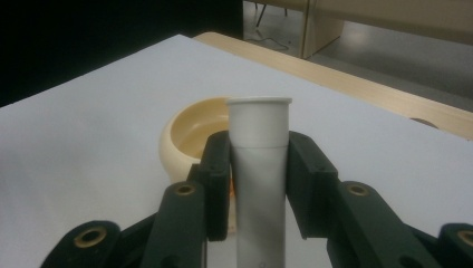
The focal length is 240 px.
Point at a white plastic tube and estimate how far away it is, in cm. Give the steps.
Pixel: (258, 114)
Opposite edges: (235, 182), (285, 182)
Apparent size = 285 - 235 = 50 px
True size ≈ 1.8 cm
Distance from the camera = focal length · true size / apparent size = 240 · 1.8 / 50 = 8.6 cm
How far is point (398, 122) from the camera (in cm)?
33.8
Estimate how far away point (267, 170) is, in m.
0.087
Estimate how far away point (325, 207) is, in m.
0.073
